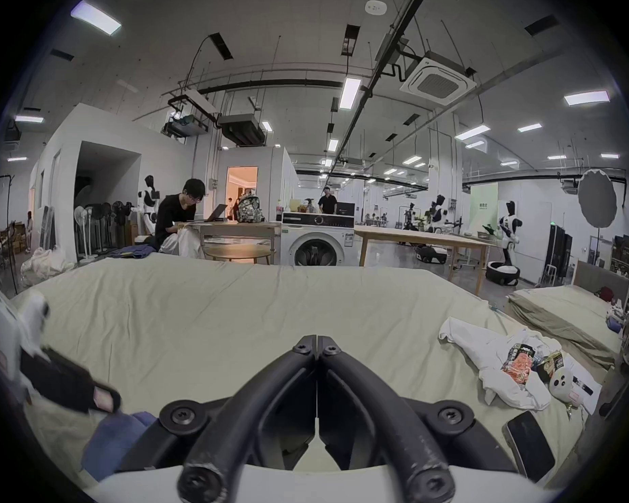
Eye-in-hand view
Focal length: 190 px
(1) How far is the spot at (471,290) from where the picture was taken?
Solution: roughly 7.5 feet
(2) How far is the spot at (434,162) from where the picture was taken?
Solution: roughly 18.0 feet
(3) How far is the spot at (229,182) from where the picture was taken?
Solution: roughly 20.7 feet
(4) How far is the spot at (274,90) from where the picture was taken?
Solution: roughly 16.4 feet
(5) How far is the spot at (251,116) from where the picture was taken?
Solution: roughly 14.1 feet
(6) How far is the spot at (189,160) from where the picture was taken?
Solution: roughly 16.6 feet
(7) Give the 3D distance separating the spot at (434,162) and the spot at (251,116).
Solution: roughly 20.0 feet
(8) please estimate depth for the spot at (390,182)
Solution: roughly 24.4 feet
